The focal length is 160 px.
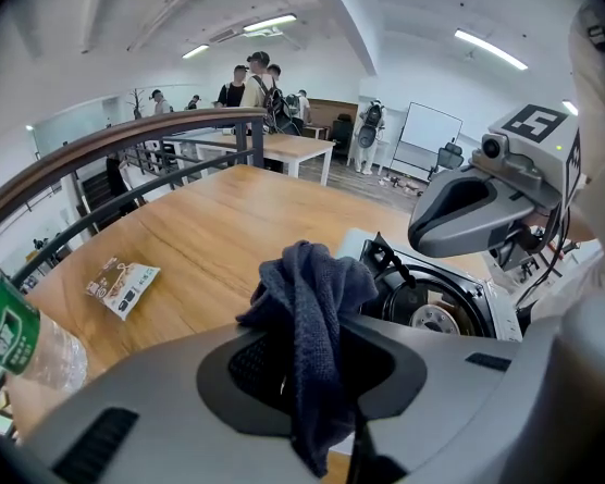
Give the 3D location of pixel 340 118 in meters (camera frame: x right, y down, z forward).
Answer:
(0.894, -2.943, 3.263)

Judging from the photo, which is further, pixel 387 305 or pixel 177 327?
pixel 177 327

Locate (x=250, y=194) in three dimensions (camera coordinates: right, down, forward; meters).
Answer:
(-0.152, -0.140, 0.459)

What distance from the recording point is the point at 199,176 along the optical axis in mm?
1624

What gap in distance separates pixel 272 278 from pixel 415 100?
428.8 cm

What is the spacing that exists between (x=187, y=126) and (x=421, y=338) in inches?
29.86

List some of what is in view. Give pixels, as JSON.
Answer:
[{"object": "small printed packet", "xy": [122, 284]}]

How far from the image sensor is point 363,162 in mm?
3043

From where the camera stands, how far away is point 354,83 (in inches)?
102.96

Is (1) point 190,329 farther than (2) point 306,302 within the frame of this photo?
Yes

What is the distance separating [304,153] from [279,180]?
605 millimetres

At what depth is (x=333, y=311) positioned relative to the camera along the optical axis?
8.0 cm

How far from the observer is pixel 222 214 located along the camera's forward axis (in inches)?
14.56

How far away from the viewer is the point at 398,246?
228mm

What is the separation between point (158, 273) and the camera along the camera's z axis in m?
0.227

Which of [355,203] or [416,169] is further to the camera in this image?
[416,169]

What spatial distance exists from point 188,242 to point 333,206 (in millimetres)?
371

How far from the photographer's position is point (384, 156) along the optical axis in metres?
3.185
